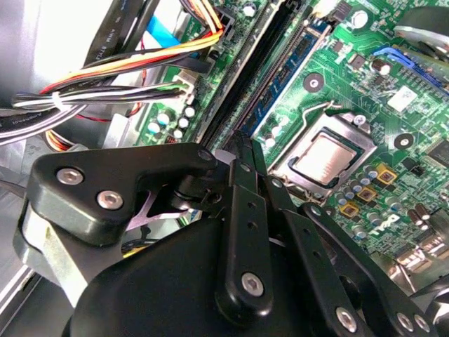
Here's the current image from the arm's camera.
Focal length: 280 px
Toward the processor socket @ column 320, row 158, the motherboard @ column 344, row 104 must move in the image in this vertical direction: down.
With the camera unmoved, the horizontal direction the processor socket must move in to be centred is left.
